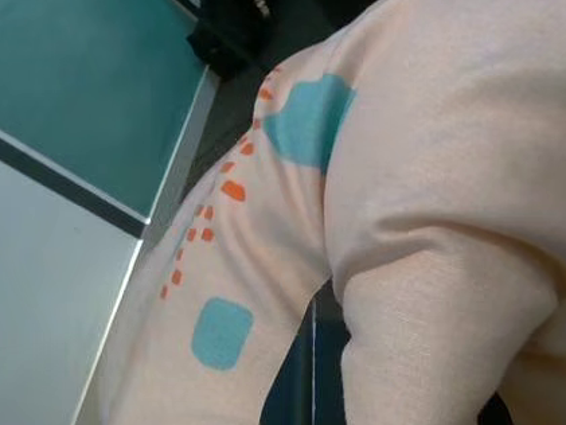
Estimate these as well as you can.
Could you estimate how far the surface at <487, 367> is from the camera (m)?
About 0.063 m.

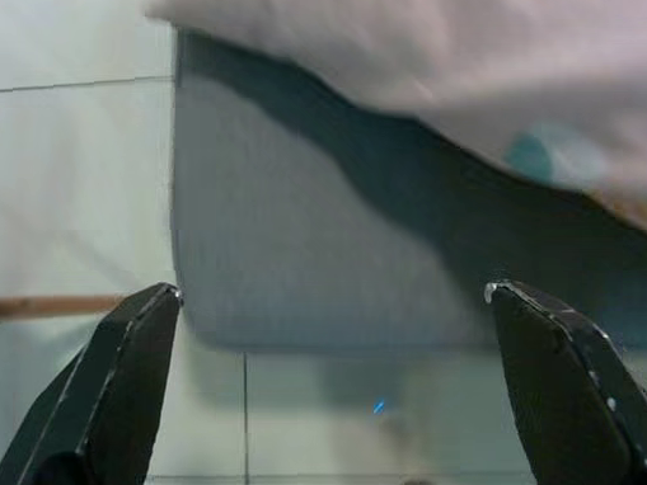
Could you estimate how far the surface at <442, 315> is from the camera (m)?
About 0.357 m.

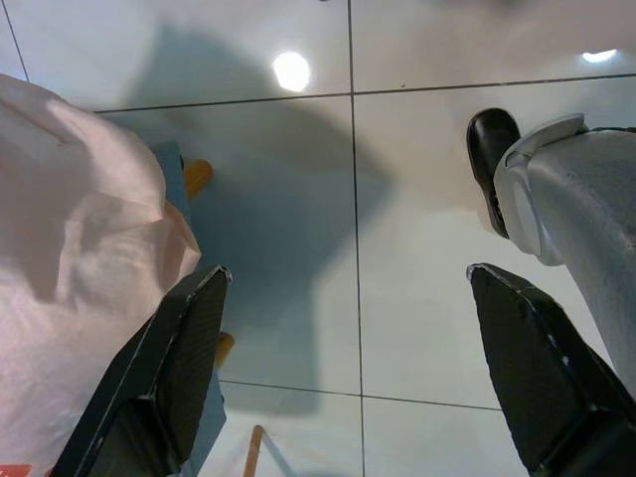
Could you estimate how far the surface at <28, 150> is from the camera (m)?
About 0.320 m.

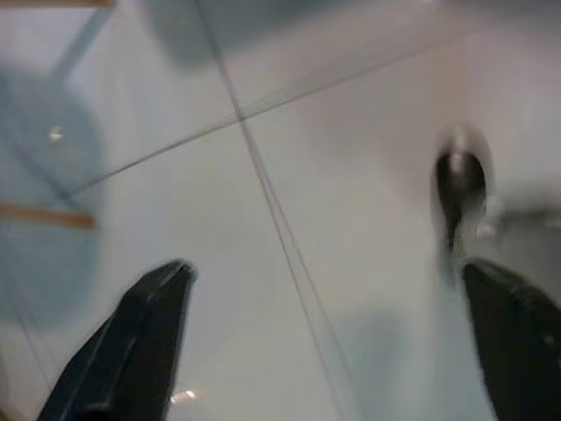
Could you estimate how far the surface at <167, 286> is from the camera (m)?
About 0.090 m.

